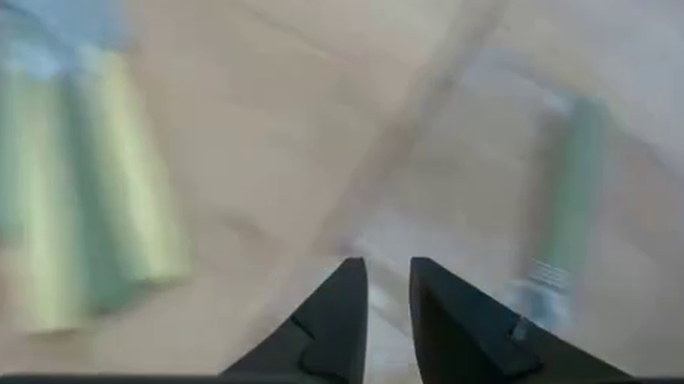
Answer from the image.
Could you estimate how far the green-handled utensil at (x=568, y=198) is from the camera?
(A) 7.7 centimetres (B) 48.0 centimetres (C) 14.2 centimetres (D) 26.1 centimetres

D

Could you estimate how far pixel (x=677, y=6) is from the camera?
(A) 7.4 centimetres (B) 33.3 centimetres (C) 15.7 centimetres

B

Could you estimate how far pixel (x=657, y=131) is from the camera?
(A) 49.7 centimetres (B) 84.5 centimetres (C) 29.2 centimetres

C

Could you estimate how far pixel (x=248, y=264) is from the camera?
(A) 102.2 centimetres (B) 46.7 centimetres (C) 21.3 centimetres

C

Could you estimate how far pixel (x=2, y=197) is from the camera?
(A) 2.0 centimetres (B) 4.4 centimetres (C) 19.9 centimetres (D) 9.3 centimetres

C

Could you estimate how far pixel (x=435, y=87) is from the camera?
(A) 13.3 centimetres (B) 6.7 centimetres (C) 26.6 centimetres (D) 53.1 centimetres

C

